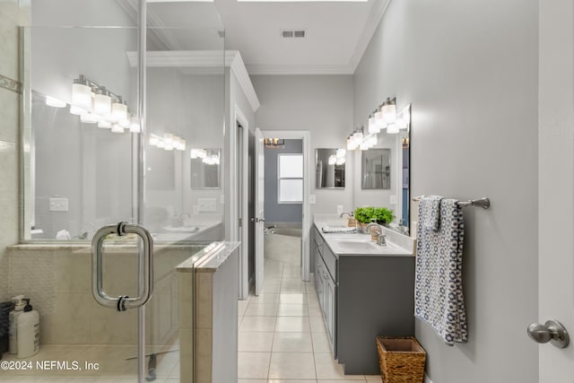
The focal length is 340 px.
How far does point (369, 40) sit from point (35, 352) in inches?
153

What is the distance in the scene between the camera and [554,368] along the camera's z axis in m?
0.75

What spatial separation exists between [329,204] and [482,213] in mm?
3229

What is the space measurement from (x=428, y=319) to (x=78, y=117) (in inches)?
72.1

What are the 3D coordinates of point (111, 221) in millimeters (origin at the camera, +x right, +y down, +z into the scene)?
(-537, 91, 1029)

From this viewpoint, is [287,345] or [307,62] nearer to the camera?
[287,345]

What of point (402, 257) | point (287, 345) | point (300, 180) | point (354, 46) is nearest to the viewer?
point (402, 257)

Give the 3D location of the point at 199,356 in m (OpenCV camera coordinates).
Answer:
(-0.38, 0.72, 1.46)

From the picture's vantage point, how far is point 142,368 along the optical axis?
1.17 meters

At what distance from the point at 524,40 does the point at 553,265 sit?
0.90m

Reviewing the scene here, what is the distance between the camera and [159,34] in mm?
1324

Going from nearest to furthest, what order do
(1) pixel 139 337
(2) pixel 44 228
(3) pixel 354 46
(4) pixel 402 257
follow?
(2) pixel 44 228, (1) pixel 139 337, (4) pixel 402 257, (3) pixel 354 46

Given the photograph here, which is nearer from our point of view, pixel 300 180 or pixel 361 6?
pixel 361 6

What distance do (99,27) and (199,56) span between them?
768mm

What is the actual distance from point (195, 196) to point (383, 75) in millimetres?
2356

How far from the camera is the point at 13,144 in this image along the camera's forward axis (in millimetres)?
767

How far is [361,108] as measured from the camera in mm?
4188

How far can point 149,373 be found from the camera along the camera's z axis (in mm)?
1210

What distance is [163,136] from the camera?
4.40ft

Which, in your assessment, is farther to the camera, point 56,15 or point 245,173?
point 245,173

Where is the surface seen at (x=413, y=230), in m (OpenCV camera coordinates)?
(0.90, 0.27, 2.39)

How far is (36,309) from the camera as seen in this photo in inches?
32.4

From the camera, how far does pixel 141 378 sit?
1158mm
